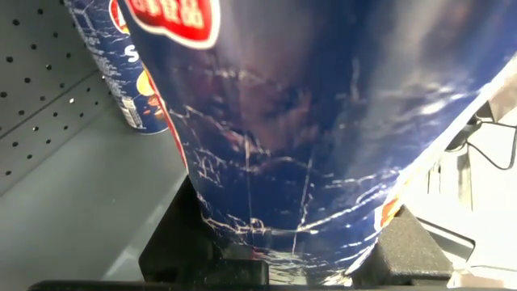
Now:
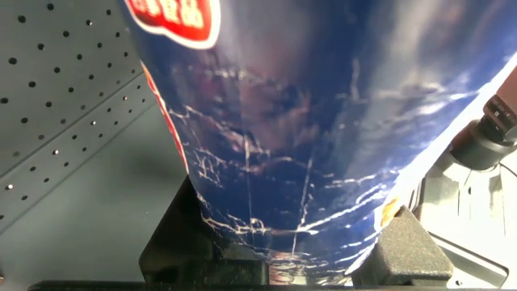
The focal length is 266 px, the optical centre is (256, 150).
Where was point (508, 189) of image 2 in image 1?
[475, 167]
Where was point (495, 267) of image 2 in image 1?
[463, 241]
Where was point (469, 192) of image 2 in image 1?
[439, 171]
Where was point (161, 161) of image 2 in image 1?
[129, 151]
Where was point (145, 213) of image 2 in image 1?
[111, 202]
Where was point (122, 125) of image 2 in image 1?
[89, 118]
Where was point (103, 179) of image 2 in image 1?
[69, 171]
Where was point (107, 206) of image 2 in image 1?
[73, 197]
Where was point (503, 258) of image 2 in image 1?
[473, 233]
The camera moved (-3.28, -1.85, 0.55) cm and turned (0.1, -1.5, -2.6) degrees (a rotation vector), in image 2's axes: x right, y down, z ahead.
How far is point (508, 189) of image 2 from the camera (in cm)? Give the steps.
In image 1: (475, 167)
Lens distortion: small
With the camera's turn undone = (475, 167) rotated by (-0.1, 1.5, 2.6) degrees = (486, 178)
Parallax in x = 486 - 508 = -22 px
Pixels from centre = 486 - 256 = 230 px
Depth = (focal length * move right - pixels from centre * move ahead) / parallax = (266 * (-3.28) - 230 * 0.55) / (-22) = (-872.48 - 126.5) / (-22) = -998.98 / (-22) = 45.4 cm
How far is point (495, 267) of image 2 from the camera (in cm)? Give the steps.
In image 1: (463, 241)
Lens distortion: small
With the camera's turn undone = (463, 241) rotated by (-0.1, 1.5, 2.6) degrees = (470, 253)
Parallax in x = 470 - 495 = -25 px
Pixels from centre = 470 - 256 = 214 px
Depth = (focal length * move right - pixels from centre * move ahead) / parallax = (266 * (-3.28) - 214 * 0.55) / (-25) = (-872.48 - 117.7) / (-25) = -990.18 / (-25) = 39.6 cm
